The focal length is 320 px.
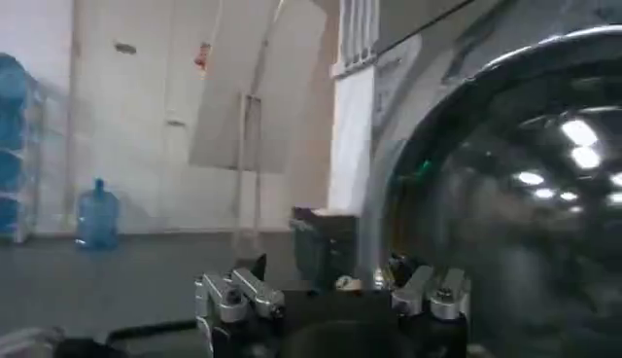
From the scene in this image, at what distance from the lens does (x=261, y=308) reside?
0.133 metres

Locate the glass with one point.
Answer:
(525,196)

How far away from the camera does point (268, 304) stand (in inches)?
5.19
